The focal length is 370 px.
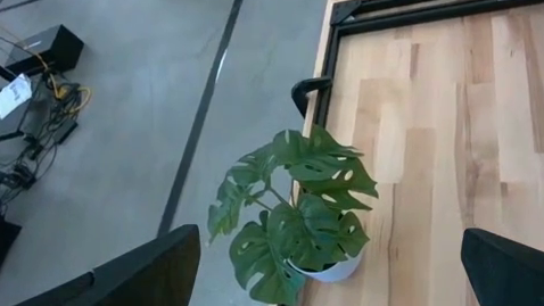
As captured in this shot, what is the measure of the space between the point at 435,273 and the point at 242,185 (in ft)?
0.920

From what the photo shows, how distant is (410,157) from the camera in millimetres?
557

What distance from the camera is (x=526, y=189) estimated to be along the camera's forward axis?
1.510 feet

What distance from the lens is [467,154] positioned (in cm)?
51.9

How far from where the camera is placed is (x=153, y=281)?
80 mm

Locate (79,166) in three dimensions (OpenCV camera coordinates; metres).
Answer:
(-1.223, 0.091, 2.427)

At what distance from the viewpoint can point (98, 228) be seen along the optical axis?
2.079 m

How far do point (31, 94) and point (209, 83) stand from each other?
5.052 feet

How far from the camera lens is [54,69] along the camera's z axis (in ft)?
9.903

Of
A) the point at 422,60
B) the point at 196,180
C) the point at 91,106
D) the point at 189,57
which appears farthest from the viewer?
the point at 91,106

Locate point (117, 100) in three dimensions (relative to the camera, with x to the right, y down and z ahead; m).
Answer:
(-1.036, -0.349, 2.592)

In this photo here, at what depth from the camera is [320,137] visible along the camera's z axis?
1.340 feet

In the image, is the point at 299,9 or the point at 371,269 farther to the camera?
the point at 299,9

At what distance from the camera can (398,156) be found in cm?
56.5

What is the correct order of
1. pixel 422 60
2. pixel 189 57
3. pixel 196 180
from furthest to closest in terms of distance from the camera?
pixel 189 57 → pixel 196 180 → pixel 422 60

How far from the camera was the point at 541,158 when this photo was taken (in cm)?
47.1

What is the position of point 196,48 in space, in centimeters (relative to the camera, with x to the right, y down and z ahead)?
(-48.6, -67.6, 248.1)

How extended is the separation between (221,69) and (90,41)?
1546mm

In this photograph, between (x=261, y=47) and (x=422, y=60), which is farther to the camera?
(x=261, y=47)

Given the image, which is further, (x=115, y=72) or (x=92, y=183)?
(x=115, y=72)

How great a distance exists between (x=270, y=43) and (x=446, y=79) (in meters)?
1.691

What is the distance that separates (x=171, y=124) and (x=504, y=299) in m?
2.247

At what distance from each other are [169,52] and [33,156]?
3.952 ft
